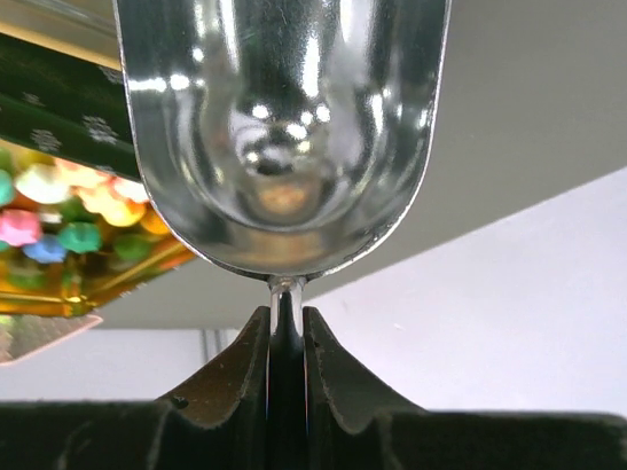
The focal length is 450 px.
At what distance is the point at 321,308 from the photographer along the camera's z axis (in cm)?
56.5

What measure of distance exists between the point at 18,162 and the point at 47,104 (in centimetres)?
9.7

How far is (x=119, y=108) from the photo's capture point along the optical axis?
146 millimetres

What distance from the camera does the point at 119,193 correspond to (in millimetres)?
221

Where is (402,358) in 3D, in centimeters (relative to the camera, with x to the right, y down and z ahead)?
(9.4, 13.1, 47.3)

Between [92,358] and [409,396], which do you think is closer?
[409,396]

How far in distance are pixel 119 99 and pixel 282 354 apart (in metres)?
0.10

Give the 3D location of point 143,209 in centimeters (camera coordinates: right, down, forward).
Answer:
(-9.4, -1.4, 24.7)

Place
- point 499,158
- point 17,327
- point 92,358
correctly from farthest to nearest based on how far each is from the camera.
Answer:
point 92,358
point 17,327
point 499,158

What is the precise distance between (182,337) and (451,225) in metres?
0.43

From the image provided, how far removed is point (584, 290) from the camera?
1.201ft

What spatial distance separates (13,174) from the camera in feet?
0.68

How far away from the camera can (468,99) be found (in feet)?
0.77

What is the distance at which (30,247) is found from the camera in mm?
256

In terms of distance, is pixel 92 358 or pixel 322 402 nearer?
pixel 322 402

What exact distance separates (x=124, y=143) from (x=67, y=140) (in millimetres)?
19

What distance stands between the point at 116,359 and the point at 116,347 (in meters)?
0.01

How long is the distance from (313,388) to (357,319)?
450 mm

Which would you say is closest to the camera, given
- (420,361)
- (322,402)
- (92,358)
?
(322,402)

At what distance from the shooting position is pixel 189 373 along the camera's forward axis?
64.3 cm

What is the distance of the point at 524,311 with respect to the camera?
0.40m

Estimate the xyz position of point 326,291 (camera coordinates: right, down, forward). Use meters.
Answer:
(0.015, 0.070, 0.555)

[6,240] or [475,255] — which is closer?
[6,240]
